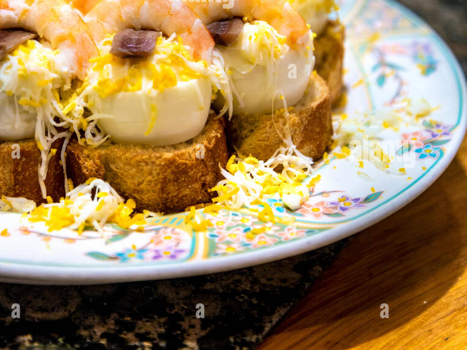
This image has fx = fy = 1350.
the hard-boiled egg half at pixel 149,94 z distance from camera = 47 cm
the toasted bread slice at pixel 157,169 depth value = 48 cm
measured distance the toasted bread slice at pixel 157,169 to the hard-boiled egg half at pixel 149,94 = 3 cm
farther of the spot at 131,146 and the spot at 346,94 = the spot at 346,94
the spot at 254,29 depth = 50 cm
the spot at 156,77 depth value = 47 cm
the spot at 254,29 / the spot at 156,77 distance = 5 cm
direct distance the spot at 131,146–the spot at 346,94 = 12 cm
